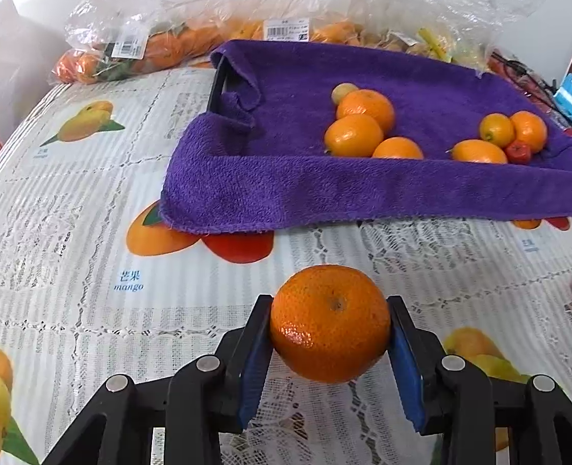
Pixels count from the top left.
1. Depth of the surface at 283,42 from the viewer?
About 27.2 centimetres.
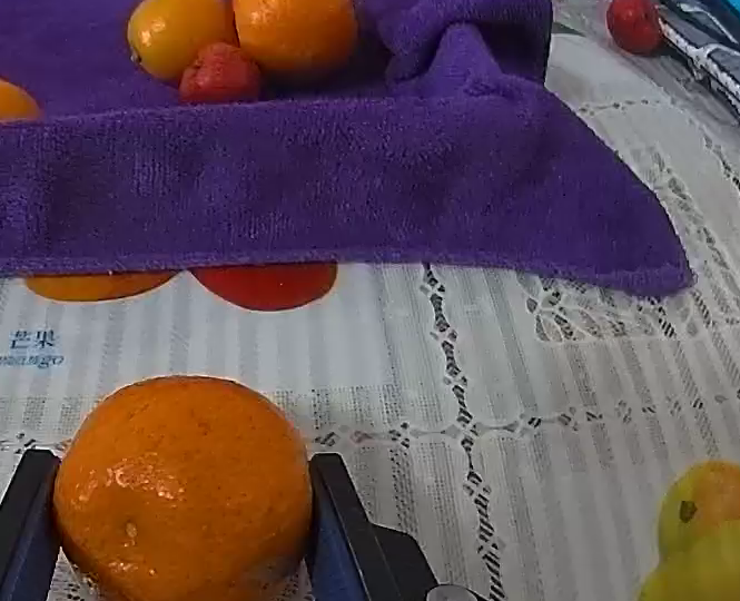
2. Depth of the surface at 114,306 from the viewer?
About 15.7 centimetres.
